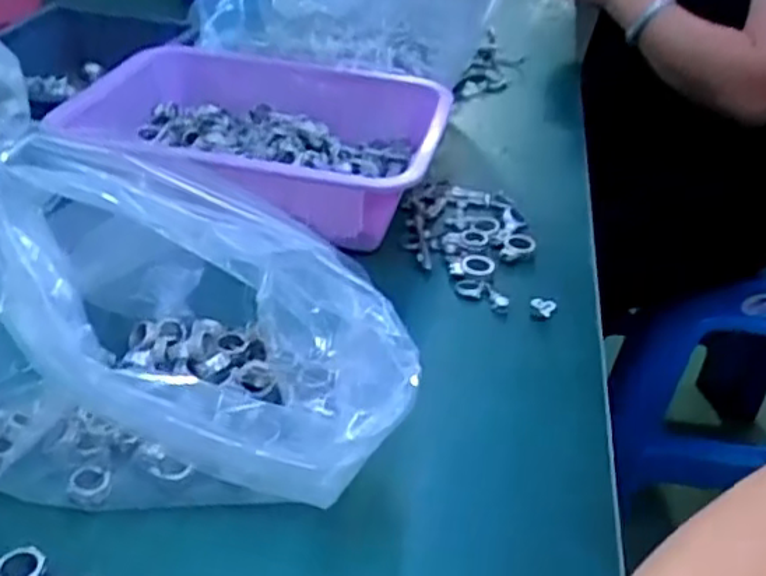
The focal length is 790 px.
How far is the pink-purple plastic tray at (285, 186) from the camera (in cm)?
67.3
